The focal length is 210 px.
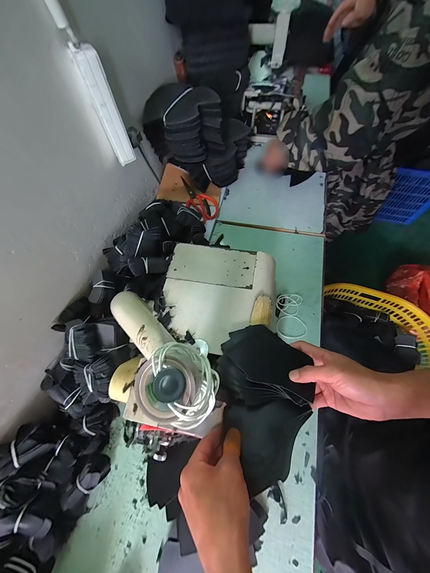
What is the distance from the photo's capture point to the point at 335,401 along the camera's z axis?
1.022 feet

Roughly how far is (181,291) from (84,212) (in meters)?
0.26

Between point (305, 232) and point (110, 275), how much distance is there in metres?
0.54

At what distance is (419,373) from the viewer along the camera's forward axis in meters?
0.28

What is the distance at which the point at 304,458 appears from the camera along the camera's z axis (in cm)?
40.1

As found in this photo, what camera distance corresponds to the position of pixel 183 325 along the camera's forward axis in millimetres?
390

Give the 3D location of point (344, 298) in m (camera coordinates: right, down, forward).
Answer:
(0.664, 0.064, 1.084)

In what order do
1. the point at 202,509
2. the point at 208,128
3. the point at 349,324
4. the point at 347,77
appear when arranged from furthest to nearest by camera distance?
the point at 349,324 > the point at 208,128 > the point at 347,77 > the point at 202,509

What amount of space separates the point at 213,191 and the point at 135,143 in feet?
0.95

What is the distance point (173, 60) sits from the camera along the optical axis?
0.61 m

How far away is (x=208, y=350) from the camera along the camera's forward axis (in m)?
0.37

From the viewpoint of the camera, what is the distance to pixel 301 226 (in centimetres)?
62.3

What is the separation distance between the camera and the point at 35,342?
0.39 meters

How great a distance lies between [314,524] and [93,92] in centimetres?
82.7

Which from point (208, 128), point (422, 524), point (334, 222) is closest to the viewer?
point (422, 524)

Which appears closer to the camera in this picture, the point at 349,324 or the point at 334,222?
the point at 334,222

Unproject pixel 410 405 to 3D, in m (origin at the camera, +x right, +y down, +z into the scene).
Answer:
(0.241, 0.147, 0.259)

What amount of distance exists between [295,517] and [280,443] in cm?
21.2

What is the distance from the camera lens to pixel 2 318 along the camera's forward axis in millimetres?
325

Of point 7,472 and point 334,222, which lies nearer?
point 7,472

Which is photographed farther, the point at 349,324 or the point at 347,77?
the point at 349,324

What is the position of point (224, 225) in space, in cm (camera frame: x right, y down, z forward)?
(2.8, -18.9, 65.4)

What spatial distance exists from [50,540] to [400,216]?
77.24 inches
